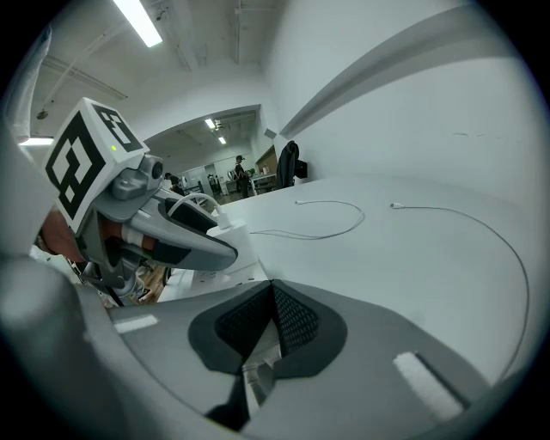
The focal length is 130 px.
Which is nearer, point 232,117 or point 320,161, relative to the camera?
point 320,161

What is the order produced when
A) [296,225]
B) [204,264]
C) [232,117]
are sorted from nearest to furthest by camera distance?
[204,264] < [296,225] < [232,117]

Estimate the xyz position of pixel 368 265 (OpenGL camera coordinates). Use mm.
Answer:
(119, -62, -141)

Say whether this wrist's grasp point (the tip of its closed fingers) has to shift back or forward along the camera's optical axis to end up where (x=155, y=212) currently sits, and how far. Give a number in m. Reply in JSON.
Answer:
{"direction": "back", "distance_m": 0.019}

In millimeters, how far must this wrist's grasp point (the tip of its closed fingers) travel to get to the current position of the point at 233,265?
62

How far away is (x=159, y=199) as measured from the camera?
110mm

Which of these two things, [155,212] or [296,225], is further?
[296,225]

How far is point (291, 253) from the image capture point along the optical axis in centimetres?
20.7

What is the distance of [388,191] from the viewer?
37.3 centimetres

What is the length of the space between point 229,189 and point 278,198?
197.63 inches

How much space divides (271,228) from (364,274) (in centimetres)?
22.0

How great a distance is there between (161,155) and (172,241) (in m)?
6.750

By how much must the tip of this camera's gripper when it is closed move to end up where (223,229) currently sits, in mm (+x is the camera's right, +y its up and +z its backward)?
(-50, 40, -30)

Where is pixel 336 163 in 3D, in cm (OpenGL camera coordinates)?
(63.9, 57.2, -123.7)

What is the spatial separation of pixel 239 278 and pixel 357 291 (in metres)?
0.136

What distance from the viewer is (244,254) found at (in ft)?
0.489

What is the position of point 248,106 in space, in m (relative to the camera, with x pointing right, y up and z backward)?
(-0.534, 2.176, -2.055)

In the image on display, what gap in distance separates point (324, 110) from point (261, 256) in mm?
1583

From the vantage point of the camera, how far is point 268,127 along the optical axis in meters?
2.199

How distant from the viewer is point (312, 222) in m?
0.294

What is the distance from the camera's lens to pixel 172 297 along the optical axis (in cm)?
13.9

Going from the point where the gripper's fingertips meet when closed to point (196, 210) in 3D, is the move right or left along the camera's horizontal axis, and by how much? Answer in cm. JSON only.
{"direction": "left", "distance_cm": 9.3}

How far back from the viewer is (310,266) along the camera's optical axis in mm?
169

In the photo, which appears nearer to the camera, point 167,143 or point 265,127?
point 265,127

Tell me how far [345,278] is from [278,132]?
2746 millimetres

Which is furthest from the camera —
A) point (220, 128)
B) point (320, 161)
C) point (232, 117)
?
point (220, 128)

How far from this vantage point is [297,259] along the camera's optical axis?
188 millimetres
